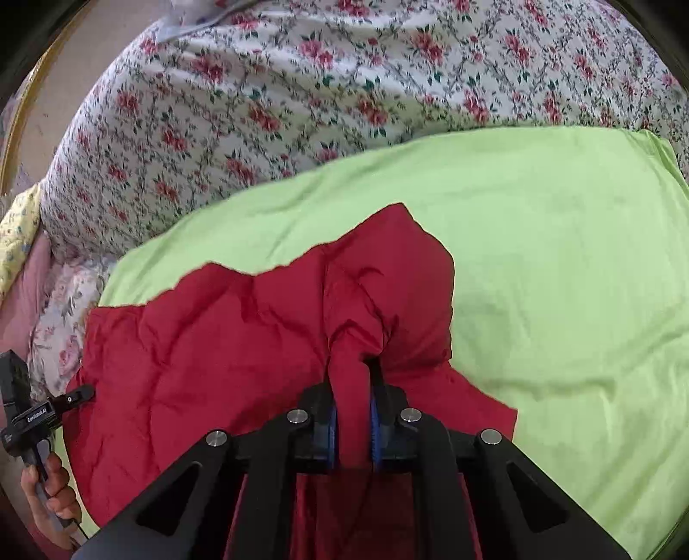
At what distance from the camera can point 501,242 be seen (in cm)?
21.7

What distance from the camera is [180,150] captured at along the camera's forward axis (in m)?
0.302

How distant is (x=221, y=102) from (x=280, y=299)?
31.1 centimetres

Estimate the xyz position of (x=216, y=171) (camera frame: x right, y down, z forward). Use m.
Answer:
(-0.207, -0.194, 0.347)

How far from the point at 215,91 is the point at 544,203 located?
41.9 cm

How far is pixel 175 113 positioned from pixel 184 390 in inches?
14.59

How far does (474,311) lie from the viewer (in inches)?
7.92

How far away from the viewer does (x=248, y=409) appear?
11.6 centimetres

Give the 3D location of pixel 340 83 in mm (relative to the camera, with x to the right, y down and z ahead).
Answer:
(-9, -261, 251)

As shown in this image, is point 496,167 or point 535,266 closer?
point 535,266

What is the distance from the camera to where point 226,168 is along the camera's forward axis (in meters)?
0.347

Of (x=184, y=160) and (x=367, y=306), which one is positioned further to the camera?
(x=184, y=160)

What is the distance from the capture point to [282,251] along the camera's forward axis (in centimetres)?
31.0

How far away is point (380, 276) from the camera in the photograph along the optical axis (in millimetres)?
124

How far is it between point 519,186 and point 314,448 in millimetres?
313

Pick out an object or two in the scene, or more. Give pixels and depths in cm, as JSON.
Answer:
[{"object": "green sheet", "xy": [560, 259], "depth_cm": 18.4}]

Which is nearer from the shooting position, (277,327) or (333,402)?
(333,402)

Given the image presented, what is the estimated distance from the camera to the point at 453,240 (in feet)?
0.781
